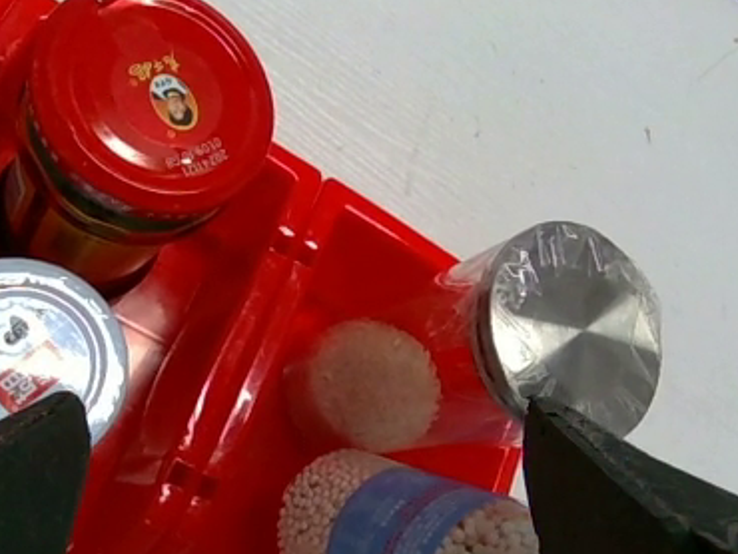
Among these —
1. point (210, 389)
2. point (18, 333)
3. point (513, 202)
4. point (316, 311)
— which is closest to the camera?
point (18, 333)

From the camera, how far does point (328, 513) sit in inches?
10.60

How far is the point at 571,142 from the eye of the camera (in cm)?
48.1

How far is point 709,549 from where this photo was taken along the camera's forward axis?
76 mm

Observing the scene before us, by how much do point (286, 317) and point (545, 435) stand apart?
0.154 m

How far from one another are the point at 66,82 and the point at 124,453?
6.05 inches

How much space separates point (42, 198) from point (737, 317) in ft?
1.485

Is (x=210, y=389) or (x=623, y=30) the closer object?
(x=210, y=389)

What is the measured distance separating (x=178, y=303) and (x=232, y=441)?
0.305 feet

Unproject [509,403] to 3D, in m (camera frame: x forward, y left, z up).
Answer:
(0.220, -0.039, -0.036)

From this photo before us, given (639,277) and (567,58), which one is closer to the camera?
(639,277)

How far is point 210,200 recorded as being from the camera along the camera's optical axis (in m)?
0.208

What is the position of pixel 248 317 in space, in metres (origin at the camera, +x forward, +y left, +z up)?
(0.268, 0.042, -0.014)

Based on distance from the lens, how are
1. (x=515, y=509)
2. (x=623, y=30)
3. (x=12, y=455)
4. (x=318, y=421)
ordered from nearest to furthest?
(x=12, y=455), (x=515, y=509), (x=318, y=421), (x=623, y=30)

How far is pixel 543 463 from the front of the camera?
134 mm

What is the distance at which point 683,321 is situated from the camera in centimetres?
49.5

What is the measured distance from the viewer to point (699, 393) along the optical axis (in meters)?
0.487

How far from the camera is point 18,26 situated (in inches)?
9.82

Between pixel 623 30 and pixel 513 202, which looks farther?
pixel 623 30

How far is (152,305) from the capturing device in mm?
323

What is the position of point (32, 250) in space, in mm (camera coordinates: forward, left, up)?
(255, 112, 9)

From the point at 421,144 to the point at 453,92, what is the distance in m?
0.042

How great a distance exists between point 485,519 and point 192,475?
0.304 feet
